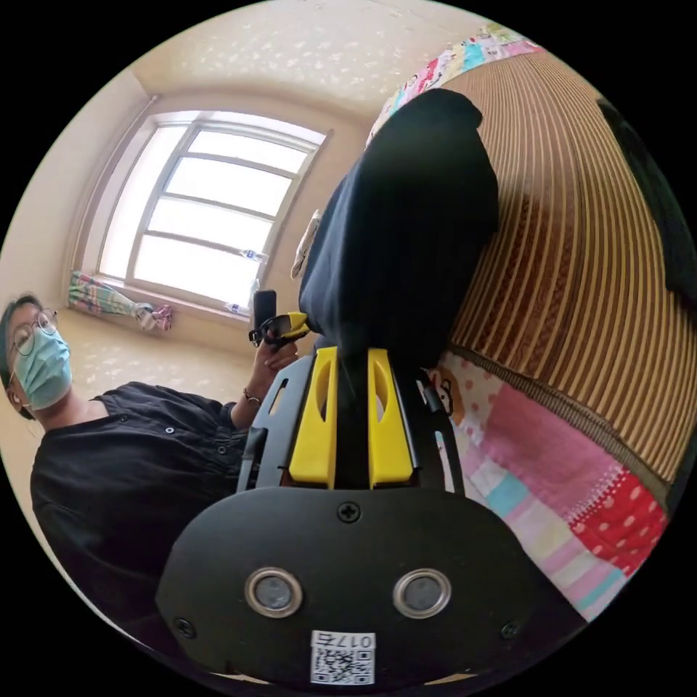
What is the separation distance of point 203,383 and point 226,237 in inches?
48.80

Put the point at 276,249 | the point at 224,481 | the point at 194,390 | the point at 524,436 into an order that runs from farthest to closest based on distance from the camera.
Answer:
the point at 276,249, the point at 194,390, the point at 224,481, the point at 524,436

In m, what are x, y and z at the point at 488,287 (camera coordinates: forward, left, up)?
(0.163, -0.134, 0.067)

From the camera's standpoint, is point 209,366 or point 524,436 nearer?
point 524,436

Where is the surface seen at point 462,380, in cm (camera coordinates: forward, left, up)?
(18.0, -11.0, -2.2)

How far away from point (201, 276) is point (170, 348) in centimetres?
68.4

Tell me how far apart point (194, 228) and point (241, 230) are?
453 mm

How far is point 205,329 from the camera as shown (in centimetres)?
149.4

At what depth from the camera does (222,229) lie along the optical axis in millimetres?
1355

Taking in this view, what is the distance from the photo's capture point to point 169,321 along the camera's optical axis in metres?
1.23

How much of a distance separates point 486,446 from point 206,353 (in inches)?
73.57

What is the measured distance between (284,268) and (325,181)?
0.81 meters

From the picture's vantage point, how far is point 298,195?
4.199 feet

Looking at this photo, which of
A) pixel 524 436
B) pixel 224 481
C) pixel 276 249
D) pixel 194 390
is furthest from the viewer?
pixel 276 249

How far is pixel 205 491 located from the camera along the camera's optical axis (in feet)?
0.71

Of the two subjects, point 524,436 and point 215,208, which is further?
point 215,208

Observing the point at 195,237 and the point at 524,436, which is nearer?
the point at 524,436

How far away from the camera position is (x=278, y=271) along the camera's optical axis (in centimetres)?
150.3

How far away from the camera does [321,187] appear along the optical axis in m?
1.29

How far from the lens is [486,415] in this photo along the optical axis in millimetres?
152

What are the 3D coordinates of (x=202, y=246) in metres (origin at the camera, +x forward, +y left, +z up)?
(1.347, 1.291, 0.970)

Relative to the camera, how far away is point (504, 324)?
14.3 cm

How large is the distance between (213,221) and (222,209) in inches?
5.32
